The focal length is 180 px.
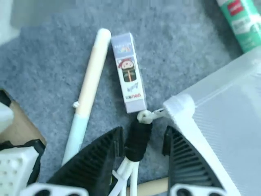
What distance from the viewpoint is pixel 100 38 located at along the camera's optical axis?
5.85 inches

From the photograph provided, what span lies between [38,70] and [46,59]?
0.039 feet

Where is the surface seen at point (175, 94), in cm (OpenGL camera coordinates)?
(3.4, 0.3, -15.4)

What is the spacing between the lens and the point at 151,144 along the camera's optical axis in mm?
159

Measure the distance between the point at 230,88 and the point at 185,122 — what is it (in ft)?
0.184

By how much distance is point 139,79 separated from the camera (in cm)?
14.1

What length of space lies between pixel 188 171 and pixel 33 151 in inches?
5.29

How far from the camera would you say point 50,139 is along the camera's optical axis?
16.1cm

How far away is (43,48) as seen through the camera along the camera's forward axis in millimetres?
159

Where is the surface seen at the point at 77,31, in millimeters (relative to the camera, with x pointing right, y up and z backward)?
(-49, 56, -157)

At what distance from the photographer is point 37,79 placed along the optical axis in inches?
6.29

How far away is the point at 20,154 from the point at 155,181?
11.3cm

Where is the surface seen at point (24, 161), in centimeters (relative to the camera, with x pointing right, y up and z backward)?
(-8.9, -5.1, -14.9)

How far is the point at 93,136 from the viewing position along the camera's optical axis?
0.159m

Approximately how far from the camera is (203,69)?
152 mm

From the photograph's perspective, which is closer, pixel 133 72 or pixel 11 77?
pixel 133 72

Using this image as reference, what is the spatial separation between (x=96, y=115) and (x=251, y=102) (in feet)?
0.423

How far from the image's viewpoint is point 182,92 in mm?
154

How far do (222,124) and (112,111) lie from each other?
0.304ft
